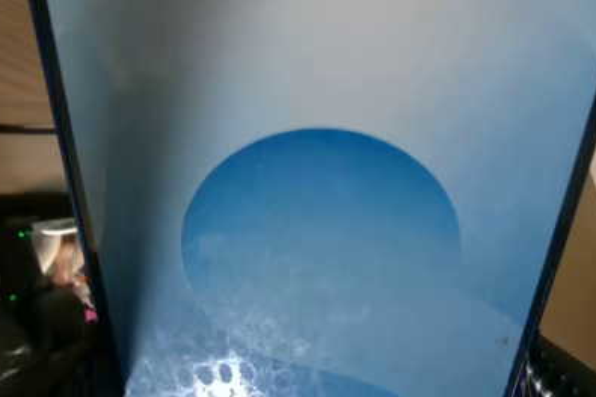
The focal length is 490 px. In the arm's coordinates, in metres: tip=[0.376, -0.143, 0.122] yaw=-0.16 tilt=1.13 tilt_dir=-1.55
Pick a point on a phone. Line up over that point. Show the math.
Phone: at (332, 77)
Where the gripper would land: (312, 359)
Error right in the image ~ 0.020 m
Error up in the image ~ 0.029 m
Image right, in the arm's axes = (cos(yaw), sin(yaw)) = (cos(-0.16), sin(-0.16)) = (0.987, -0.159)
Image up, in the arm's axes = (-sin(yaw), cos(yaw)) = (0.159, 0.987)
Move = error right * image right + error up * image up = 0.020 * (0.987, -0.159) + 0.029 * (0.159, 0.987) = (0.024, 0.025) m
Goal = tip + move = (0.376, -0.143) + (0.024, 0.025) = (0.400, -0.118) m
Length of the move = sqrt(0.024**2 + 0.025**2) = 0.035 m
Lined up already (within 0.02 m)? 0.035 >= 0.02, so no
